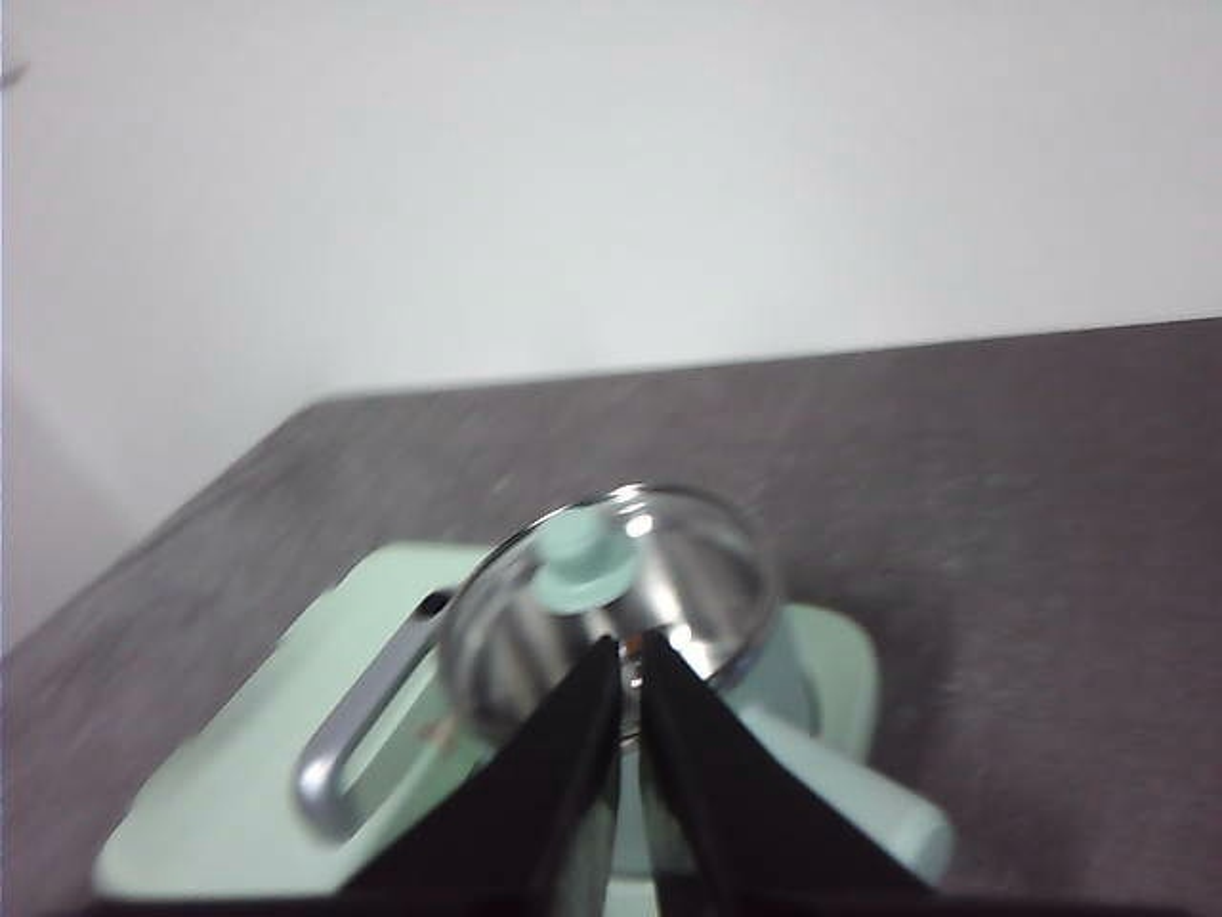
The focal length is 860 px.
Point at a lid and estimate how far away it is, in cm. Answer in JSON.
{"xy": [638, 558], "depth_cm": 37.3}
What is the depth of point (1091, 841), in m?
0.37
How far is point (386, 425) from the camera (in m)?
0.98
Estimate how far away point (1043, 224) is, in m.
0.66
